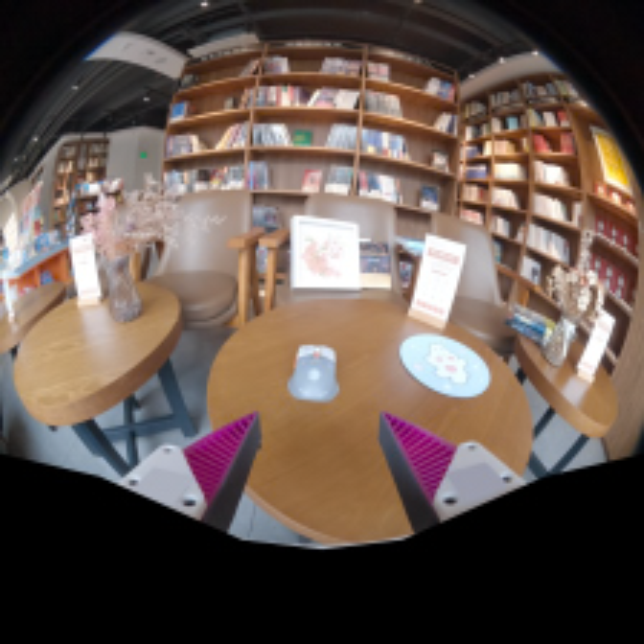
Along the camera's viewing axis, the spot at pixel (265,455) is 25.5 centimeters out.
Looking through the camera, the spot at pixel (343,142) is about 157.9 centimeters away.
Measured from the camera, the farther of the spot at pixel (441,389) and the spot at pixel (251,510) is the spot at pixel (251,510).
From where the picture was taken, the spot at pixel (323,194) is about 111.4 centimeters away.
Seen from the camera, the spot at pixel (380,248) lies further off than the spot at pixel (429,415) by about 75.1 centimeters.
